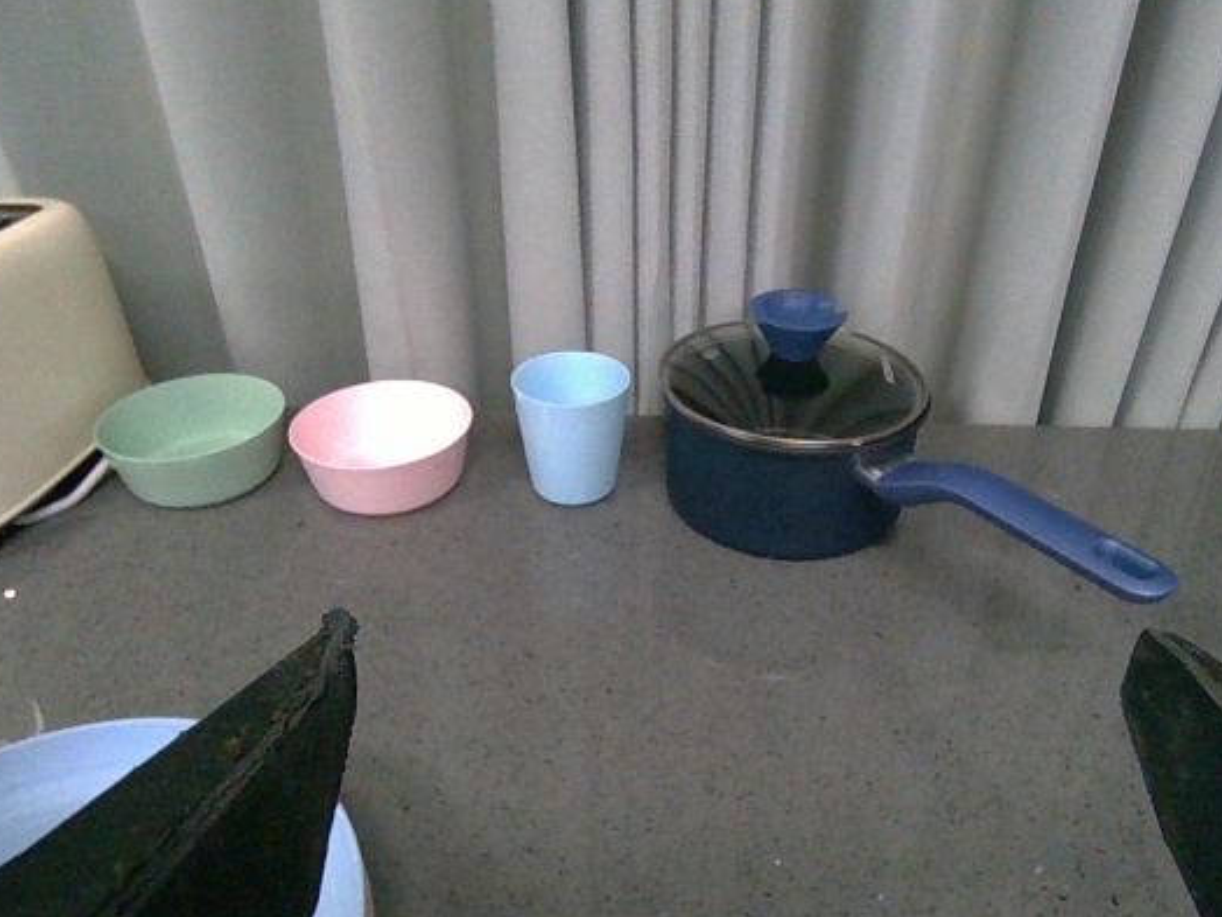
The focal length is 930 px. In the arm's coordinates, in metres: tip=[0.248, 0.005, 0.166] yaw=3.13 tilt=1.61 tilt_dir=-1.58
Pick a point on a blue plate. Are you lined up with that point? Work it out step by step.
Blue plate: pixel (17, 806)
Where the gripper would land, going straight down: below the picture
Error right in the picture ≈ -0.277 m
Error up in the picture ≈ 0.185 m
Picture right, in the arm's axes = (cos(yaw), sin(yaw)) = (cos(3.13), sin(3.13)) = (-1.000, 0.012)
Picture up, in the arm's axes = (-sin(yaw), cos(yaw)) = (-0.012, -1.000)
Move = error right × picture right + error up × picture up = -0.277 × (-1.000, 0.012) + 0.185 × (-0.012, -1.000) = (0.275, -0.188) m
Target = tip + move = (0.248, 0.005) + (0.275, -0.188) = (0.523, -0.183) m
Distance to move = √(0.275² + (-0.188)²) = 0.333 m
Lined up (within 0.02 m)? 0.333 ≥ 0.02, so no
